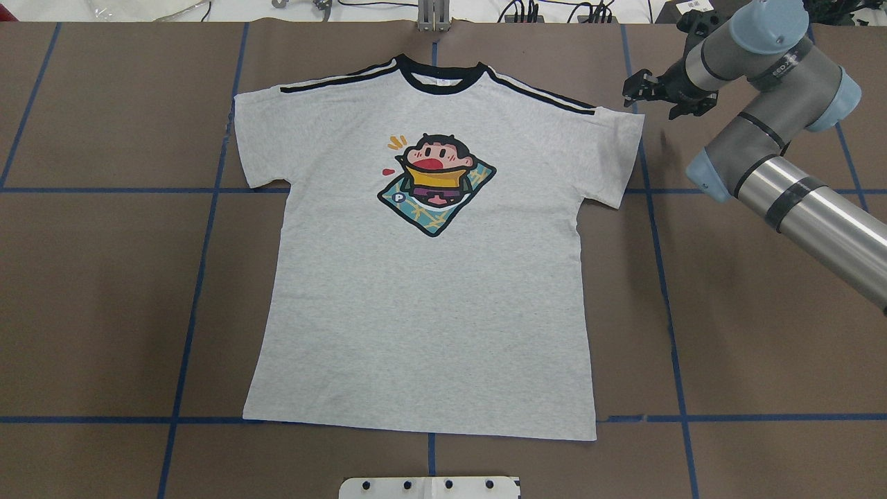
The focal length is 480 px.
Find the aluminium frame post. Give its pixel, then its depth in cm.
(434, 15), 99.2 cm
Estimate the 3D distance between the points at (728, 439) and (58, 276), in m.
1.133
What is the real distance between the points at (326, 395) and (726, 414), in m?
0.632
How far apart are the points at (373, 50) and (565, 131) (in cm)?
43.5
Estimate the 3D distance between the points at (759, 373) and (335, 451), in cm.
69.2
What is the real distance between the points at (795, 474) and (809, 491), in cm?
3.1
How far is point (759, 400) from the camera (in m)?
0.777
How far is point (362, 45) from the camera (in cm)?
102.2
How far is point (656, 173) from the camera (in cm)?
91.9
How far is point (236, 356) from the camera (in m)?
0.789
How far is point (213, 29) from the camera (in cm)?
102.9
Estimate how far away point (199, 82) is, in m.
0.980
